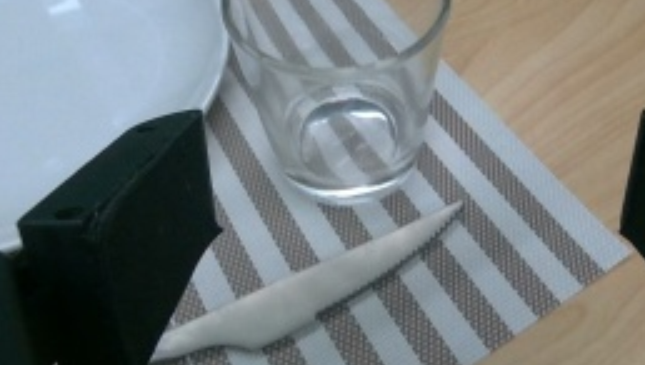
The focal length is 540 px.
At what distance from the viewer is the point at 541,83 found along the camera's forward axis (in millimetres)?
255

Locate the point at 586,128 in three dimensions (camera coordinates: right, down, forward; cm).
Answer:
(12.2, -2.5, 23.8)

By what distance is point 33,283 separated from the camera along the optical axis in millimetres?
72

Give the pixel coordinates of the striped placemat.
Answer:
(508, 223)

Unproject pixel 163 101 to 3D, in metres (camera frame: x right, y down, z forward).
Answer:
(-0.073, -0.038, 0.262)

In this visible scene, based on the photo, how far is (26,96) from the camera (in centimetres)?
27.3

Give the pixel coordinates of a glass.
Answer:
[341,58]

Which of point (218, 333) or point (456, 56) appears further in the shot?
point (456, 56)

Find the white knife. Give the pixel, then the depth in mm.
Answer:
(321,283), 204 mm

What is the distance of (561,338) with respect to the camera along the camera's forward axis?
0.19m

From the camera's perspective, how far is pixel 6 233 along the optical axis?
0.724 feet

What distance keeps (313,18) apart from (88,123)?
0.384 feet

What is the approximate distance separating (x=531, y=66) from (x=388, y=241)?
0.409 ft

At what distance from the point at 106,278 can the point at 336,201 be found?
6.15 inches

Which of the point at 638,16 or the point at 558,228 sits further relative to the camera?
the point at 638,16

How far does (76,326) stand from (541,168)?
20.1 centimetres

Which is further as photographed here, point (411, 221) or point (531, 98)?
point (531, 98)

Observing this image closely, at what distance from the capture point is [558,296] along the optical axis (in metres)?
0.20

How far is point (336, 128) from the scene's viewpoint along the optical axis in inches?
7.26

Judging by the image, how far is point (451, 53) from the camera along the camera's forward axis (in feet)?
0.89
